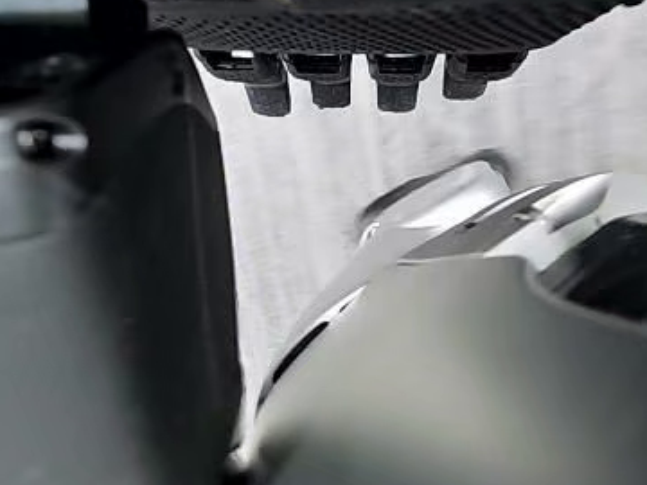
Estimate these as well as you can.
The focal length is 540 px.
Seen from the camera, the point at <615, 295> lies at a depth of 3.8 inches.
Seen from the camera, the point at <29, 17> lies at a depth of 1.9 inches.
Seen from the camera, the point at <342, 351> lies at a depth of 4.0 inches.
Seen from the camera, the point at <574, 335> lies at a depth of 2.6 inches.
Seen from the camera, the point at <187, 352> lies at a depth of 2.2 inches.
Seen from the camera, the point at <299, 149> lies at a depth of 26.6 inches.
